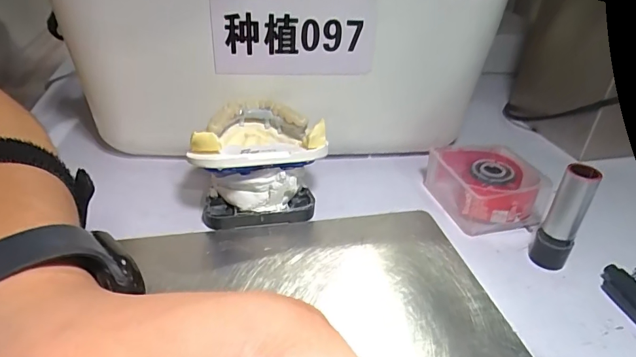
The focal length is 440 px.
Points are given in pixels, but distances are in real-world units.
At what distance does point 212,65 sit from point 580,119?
0.29 metres

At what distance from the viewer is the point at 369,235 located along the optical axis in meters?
0.26

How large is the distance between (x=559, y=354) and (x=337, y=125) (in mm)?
192

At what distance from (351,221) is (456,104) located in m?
0.13

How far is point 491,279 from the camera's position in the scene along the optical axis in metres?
0.23

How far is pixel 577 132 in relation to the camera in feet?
1.15

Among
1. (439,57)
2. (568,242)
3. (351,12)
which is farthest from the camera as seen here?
(439,57)

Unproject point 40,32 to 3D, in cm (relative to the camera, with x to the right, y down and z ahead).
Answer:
(-145.9, -77.0, 229.7)

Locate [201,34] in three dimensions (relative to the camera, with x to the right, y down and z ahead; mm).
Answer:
(-59, -73, 221)

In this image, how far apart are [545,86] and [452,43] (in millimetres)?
177

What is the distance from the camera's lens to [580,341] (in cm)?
20.1

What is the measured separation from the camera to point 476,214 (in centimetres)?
26.9

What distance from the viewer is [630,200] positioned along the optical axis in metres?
0.35

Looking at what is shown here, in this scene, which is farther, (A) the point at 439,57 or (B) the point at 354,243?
(A) the point at 439,57

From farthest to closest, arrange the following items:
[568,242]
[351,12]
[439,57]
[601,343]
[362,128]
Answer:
1. [362,128]
2. [439,57]
3. [351,12]
4. [568,242]
5. [601,343]

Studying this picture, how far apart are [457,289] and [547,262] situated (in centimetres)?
5.8

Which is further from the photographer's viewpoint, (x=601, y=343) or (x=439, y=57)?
(x=439, y=57)

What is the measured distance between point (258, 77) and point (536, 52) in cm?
28.3

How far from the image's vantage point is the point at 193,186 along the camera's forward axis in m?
0.30

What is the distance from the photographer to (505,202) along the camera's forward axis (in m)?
0.26

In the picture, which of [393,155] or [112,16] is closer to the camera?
[112,16]

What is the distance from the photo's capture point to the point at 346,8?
255mm

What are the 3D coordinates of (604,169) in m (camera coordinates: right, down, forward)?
(0.228, -0.008, 0.347)
